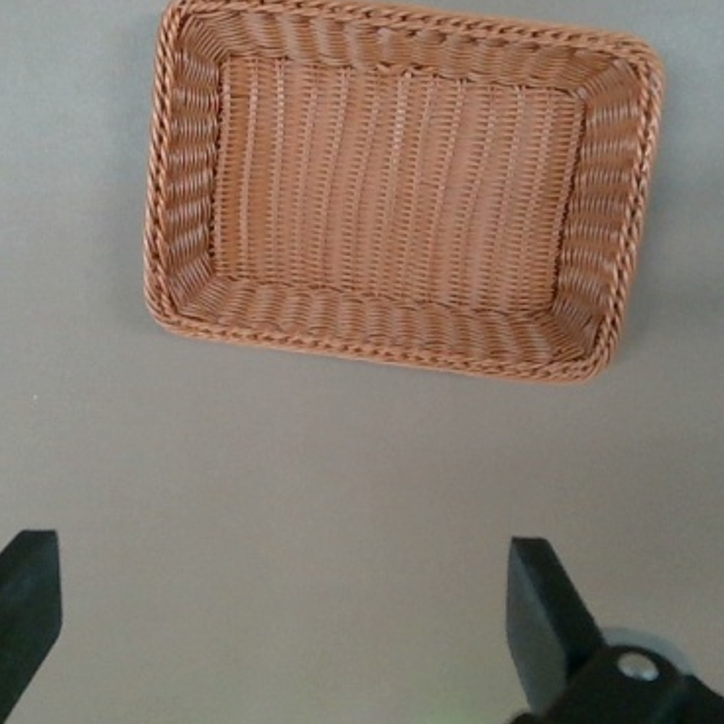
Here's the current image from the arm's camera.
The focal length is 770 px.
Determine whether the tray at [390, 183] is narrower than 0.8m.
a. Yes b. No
a. Yes
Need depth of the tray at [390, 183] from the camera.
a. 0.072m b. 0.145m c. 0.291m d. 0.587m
d. 0.587m
